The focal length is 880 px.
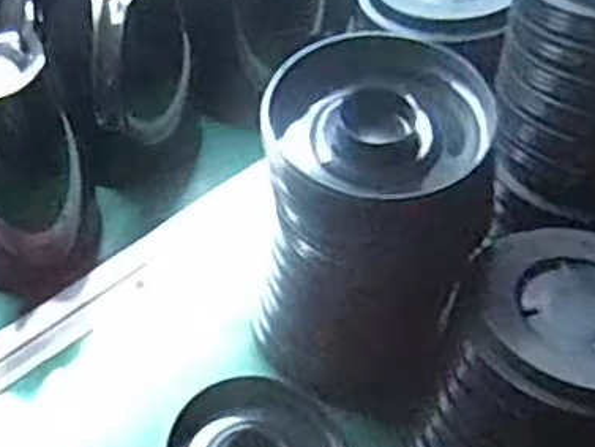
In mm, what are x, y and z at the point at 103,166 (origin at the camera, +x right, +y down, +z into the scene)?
(-159, -47, 708)

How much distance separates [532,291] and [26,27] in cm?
35.6

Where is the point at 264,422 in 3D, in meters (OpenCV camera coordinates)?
(-0.025, 0.138, 0.624)

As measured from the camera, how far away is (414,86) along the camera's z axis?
21.15 inches

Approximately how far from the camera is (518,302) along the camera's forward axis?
524mm

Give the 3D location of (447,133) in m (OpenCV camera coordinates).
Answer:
(0.081, -0.051, 0.527)

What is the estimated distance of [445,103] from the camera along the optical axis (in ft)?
1.74

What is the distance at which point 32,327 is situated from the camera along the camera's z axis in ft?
2.14

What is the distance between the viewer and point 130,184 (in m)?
0.74

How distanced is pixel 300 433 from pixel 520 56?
0.931 ft

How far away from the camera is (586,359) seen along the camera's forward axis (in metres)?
0.50

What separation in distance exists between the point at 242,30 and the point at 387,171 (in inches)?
11.41

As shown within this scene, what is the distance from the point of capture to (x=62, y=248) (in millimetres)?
690

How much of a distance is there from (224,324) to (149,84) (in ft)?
0.66

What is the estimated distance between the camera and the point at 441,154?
0.52 m

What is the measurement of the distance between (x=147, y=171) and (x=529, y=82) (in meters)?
0.32

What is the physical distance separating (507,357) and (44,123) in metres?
0.33

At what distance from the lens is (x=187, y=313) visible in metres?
0.67
